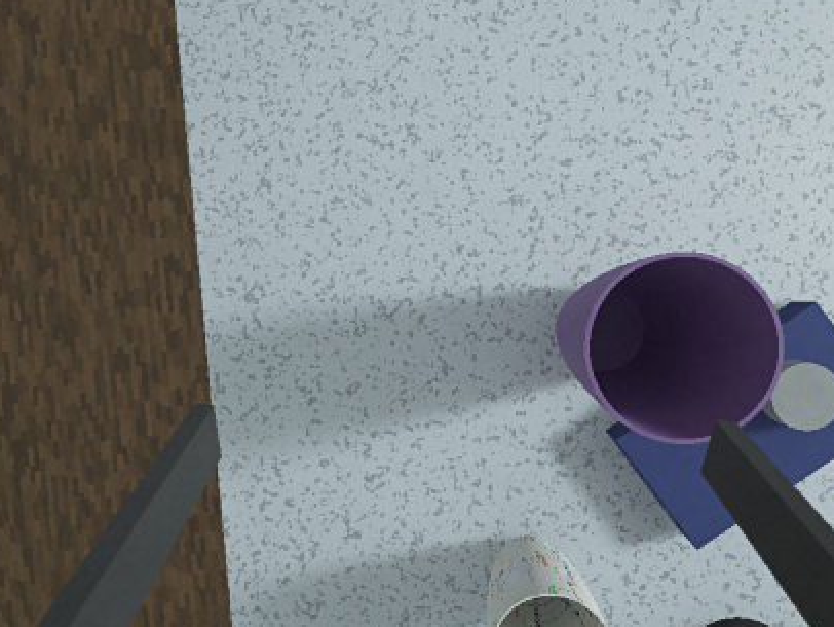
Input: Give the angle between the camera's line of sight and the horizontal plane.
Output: 86°
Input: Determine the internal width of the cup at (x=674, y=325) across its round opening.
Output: 9 centimetres
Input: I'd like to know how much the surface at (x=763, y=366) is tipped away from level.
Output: 89°
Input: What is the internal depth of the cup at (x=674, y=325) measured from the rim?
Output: 15 centimetres
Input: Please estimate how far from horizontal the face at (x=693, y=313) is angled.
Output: 84°
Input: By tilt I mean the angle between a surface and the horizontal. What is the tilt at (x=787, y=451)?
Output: 0°
